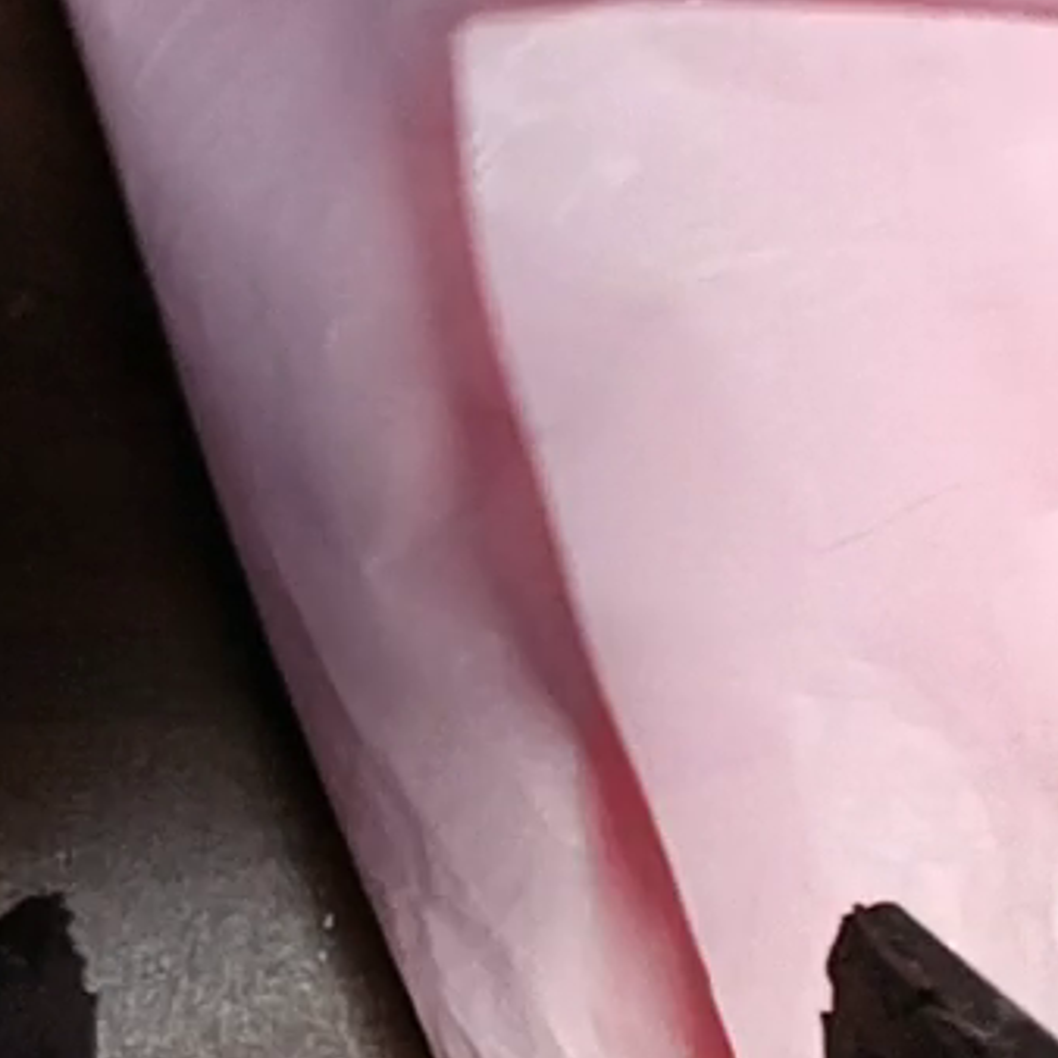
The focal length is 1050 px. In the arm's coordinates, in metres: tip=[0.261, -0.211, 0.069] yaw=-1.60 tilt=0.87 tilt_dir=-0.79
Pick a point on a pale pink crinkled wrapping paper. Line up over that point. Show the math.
Pale pink crinkled wrapping paper: at (730, 145)
Going straight down, the gripper lands at: (187, 845)
Error right in the image ~ 0.033 m
Error up in the image ~ 0.090 m
Image right, in the arm's axes = (cos(yaw), sin(yaw)) = (cos(-1.60), sin(-1.60)) = (-0.029, -1.000)
Image up, in the arm's axes = (-sin(yaw), cos(yaw)) = (1.000, -0.029)
Move = error right * image right + error up * image up = 0.033 * (-0.029, -1.000) + 0.090 * (1.000, -0.029) = (0.089, -0.036) m
Goal = tip + move = (0.261, -0.211) + (0.089, -0.036) = (0.350, -0.247) m
Distance to move = sqrt(0.089**2 + (-0.036)**2) = 0.096 m
Lined up to begin with (within 0.02 m)? 0.096 >= 0.02, so no
